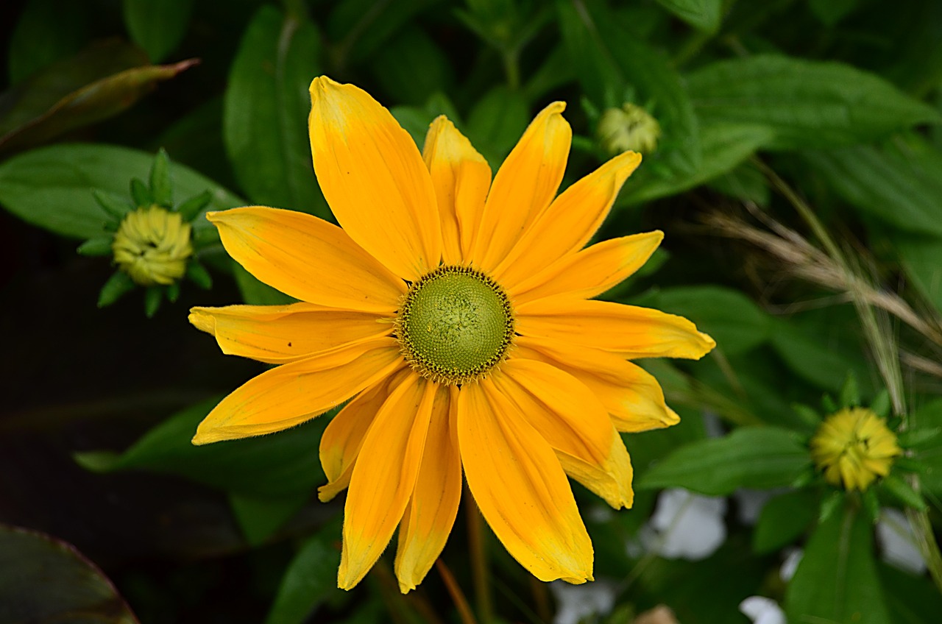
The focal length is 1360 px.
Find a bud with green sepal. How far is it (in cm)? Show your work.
Pixel: (150, 240)
Edges: (146, 313), (161, 149)
Size in pixels = sqrt((161 - 146)^2 + (313 - 149)^2) = 165 px
Real size ≈ 3.3 cm
Depth = focal length * real size / size in pixels = 1360 * 3.3 / 165 = 27.2 cm
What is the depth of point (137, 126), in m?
0.40
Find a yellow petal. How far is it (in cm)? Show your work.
Pixel: (384, 476)
Edges: (346, 587), (418, 376)
Size in pixels = sqrt((418 - 346)^2 + (587 - 376)^2) = 223 px
Real size ≈ 4.1 cm
Depth = focal length * real size / size in pixels = 1360 * 4.1 / 223 = 25.0 cm
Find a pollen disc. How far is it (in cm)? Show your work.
Pixel: (455, 325)
Edges: (419, 373), (489, 277)
Size in pixels = sqrt((489 - 419)^2 + (373 - 277)^2) = 119 px
Real size ≈ 2.3 cm
Depth = focal length * real size / size in pixels = 1360 * 2.3 / 119 = 26.3 cm
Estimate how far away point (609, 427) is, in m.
0.25
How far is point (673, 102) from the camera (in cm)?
31.7
